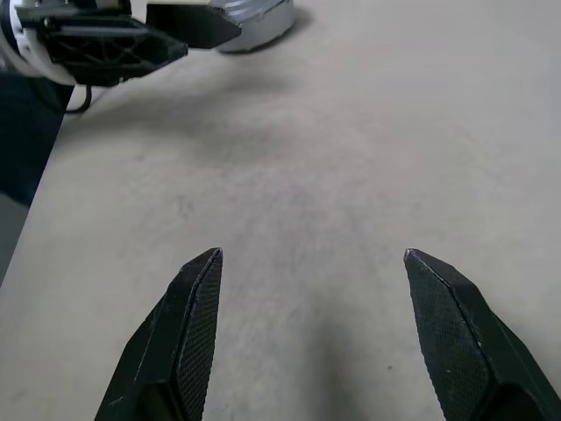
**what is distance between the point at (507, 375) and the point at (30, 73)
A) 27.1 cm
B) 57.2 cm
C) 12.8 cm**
A)

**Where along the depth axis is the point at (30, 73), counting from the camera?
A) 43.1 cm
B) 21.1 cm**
B)

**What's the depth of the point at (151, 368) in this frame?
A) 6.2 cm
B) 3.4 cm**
A)

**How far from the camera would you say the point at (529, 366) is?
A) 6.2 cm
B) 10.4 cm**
A)

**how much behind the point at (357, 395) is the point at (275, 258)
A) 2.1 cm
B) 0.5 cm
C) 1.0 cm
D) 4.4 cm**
D)

